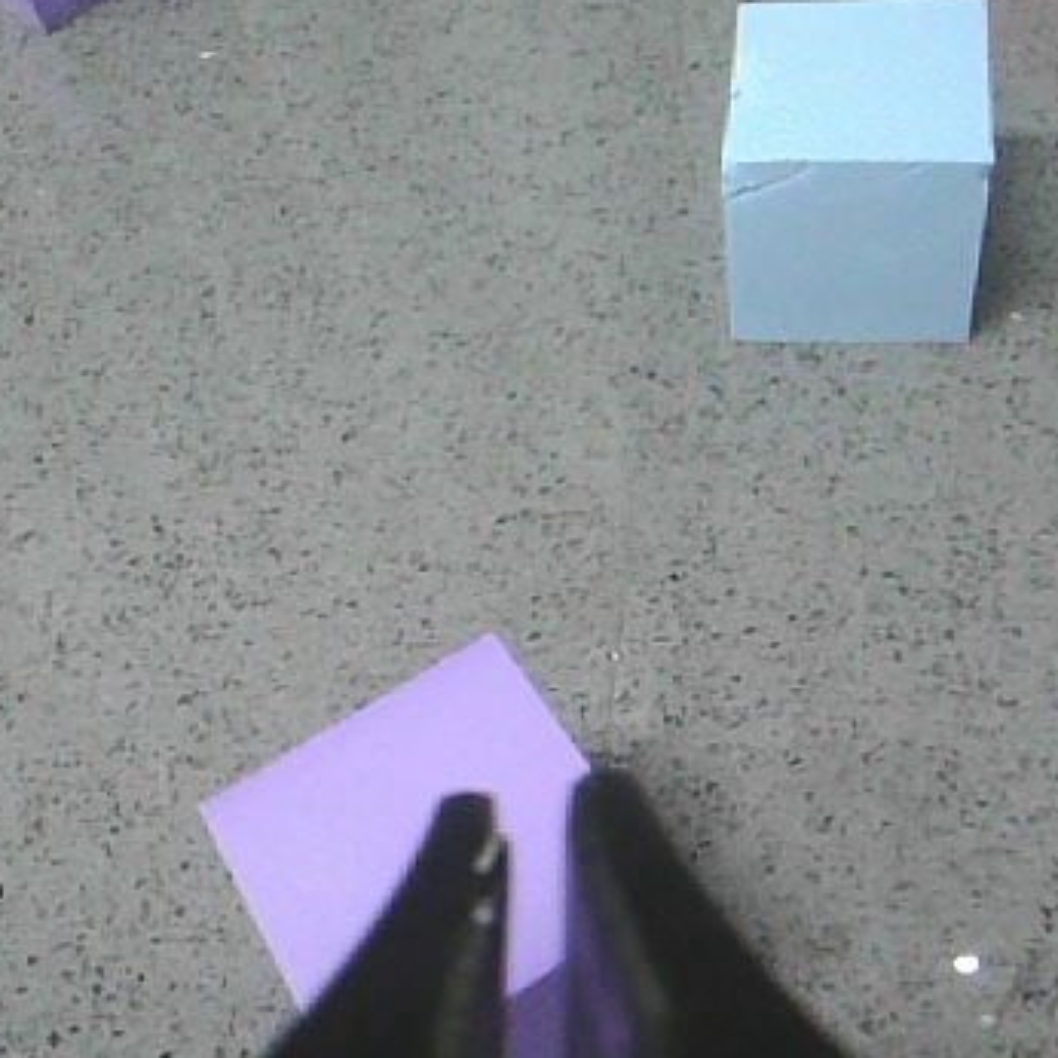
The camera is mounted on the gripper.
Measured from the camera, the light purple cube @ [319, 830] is 10.2 inches away.
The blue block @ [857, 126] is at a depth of 13.7 inches.
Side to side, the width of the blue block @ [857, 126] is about 2.3 inches.
